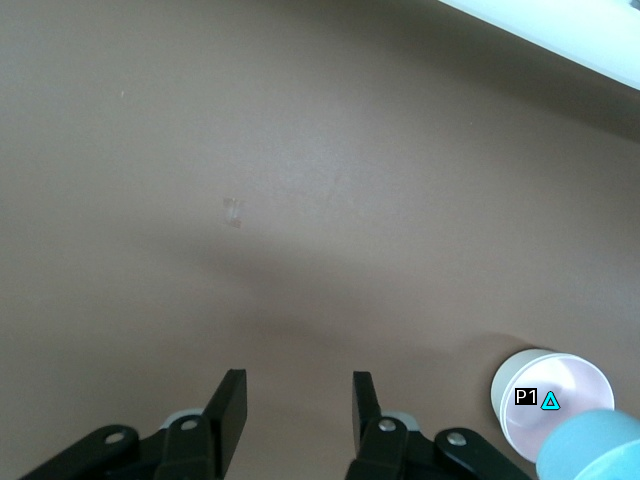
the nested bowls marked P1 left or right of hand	Right
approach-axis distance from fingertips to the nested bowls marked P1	263 millimeters
